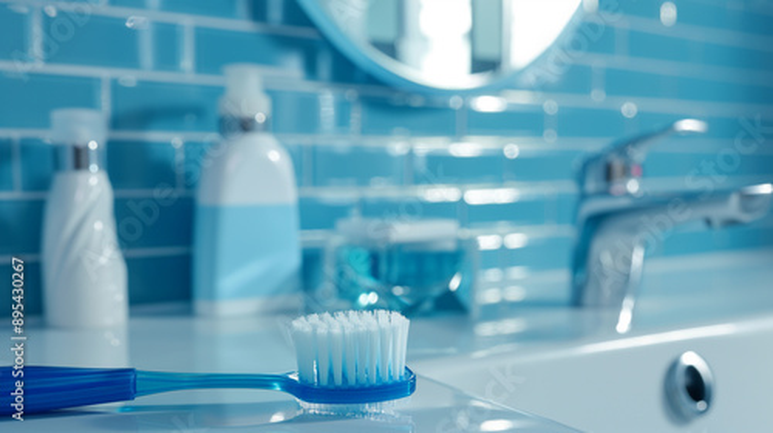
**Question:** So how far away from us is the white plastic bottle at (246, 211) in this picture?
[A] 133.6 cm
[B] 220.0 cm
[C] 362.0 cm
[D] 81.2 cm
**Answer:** [D]

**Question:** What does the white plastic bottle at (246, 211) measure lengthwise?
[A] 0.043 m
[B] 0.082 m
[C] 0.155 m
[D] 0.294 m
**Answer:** [C]

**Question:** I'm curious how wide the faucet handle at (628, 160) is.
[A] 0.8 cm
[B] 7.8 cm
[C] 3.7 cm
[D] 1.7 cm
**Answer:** [C]

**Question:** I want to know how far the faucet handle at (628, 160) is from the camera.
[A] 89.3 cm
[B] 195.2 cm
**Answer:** [A]

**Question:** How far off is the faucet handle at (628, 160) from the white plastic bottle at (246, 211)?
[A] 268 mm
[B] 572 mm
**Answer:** [A]

